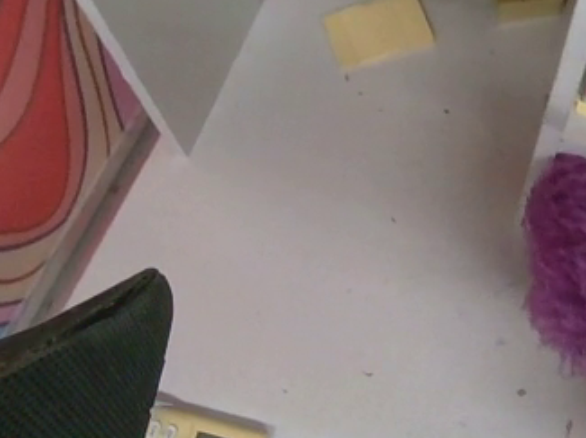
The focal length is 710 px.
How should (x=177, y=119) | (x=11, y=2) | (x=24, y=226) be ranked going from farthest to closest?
(x=24, y=226)
(x=177, y=119)
(x=11, y=2)

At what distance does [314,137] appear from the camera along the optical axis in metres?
0.508

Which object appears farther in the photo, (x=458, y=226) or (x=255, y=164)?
(x=255, y=164)

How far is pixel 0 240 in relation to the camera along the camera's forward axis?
0.508m

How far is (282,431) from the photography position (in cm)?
42.5

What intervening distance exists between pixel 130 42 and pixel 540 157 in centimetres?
23.7

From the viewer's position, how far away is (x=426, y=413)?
41.4 cm

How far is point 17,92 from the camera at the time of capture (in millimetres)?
478

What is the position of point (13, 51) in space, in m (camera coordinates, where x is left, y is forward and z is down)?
(0.171, 0.464, -0.104)

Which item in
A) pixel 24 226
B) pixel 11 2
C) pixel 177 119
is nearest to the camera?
pixel 11 2

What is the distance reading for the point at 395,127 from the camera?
501 millimetres

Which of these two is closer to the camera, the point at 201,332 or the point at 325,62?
the point at 201,332

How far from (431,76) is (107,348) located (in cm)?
43.2

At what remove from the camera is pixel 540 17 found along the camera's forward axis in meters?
0.518

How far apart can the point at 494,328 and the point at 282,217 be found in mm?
159

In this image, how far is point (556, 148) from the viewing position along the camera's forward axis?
1.138ft

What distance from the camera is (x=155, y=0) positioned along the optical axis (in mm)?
425

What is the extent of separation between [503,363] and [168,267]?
0.225 m

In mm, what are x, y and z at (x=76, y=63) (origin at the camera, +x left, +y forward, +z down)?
(149, 519, -109)

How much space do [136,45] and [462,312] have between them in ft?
0.826

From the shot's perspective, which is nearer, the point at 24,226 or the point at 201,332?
the point at 201,332

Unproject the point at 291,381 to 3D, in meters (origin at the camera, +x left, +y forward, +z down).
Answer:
(0.000, 0.437, 0.098)

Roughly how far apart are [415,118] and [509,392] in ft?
0.662
